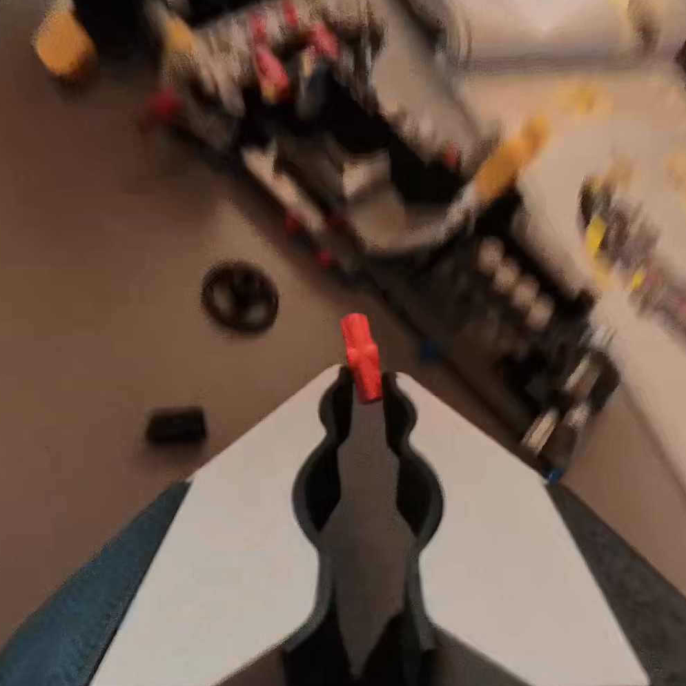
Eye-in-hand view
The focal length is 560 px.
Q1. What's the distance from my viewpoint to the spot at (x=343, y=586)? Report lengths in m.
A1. 0.153 meters

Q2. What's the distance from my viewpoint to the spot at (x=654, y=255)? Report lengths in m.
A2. 0.284 meters

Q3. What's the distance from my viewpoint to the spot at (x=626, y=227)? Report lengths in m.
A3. 0.284 meters

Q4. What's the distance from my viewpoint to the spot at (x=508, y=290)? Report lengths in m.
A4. 0.182 meters

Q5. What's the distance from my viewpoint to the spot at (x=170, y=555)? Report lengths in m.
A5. 0.079 meters

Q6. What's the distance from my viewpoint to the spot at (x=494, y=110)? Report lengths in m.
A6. 0.279 meters

